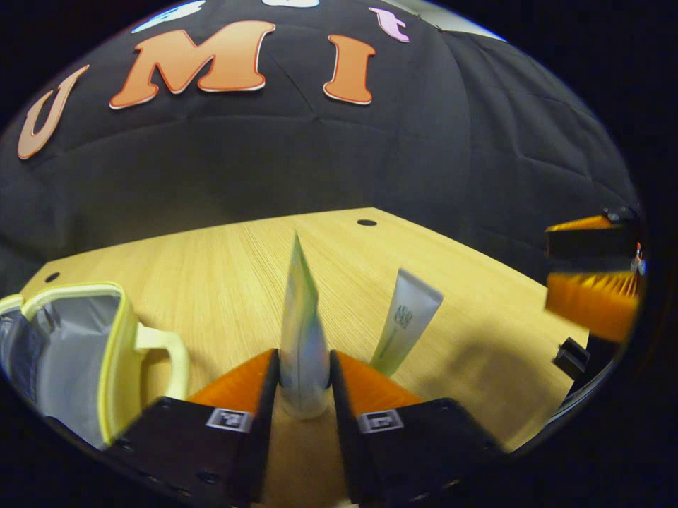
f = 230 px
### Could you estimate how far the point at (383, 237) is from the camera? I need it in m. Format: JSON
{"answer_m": 0.503}

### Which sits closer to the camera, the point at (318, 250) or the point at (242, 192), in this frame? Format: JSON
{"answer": "point at (318, 250)"}

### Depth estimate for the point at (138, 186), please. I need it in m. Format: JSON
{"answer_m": 0.352}

